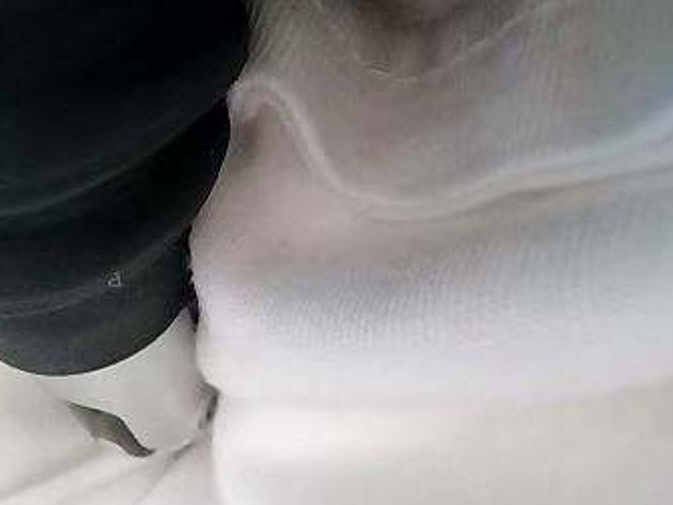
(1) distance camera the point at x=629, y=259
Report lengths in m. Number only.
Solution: 0.070
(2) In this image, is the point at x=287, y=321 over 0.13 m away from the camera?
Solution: No.
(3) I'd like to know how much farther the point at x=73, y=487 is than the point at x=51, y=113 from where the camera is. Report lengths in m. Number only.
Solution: 0.031
